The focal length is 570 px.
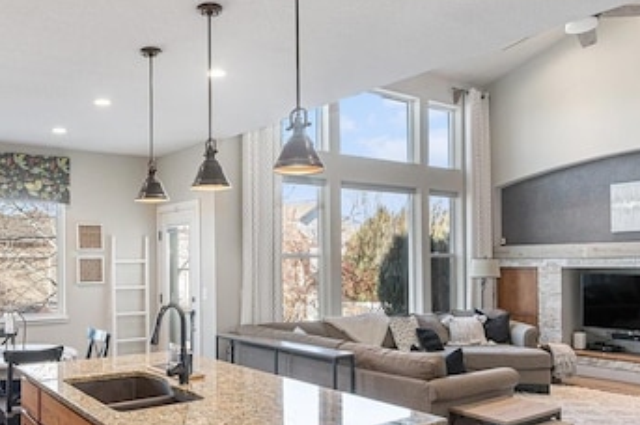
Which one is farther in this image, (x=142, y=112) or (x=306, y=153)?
(x=142, y=112)

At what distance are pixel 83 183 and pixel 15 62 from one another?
2.91m

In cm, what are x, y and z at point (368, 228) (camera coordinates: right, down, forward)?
(59, 23, 775)

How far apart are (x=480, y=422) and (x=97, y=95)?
11.6 feet

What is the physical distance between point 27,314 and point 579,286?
7380 mm

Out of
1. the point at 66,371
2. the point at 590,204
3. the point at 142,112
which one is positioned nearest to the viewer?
the point at 66,371

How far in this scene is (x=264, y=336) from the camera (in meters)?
5.33

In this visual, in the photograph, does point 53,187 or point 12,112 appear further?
point 53,187

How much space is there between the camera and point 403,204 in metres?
8.35

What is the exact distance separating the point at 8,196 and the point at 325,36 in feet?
13.2

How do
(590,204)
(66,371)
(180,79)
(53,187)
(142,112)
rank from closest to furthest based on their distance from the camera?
(66,371) → (180,79) → (142,112) → (53,187) → (590,204)

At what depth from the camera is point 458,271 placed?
29.2 feet

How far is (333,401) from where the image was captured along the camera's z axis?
7.97ft

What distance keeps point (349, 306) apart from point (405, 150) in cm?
250

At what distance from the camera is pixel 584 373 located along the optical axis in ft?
26.7

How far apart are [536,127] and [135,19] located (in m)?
7.28

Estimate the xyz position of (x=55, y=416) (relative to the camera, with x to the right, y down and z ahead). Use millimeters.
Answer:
(-1269, 981, 2480)

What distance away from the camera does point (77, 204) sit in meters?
6.04

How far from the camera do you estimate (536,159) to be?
892 centimetres

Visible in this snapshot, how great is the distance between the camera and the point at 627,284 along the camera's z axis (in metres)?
8.27

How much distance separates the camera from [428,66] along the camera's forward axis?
393 centimetres

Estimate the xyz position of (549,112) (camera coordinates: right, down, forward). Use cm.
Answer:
(314, -137, 883)

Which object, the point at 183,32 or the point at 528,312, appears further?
the point at 528,312
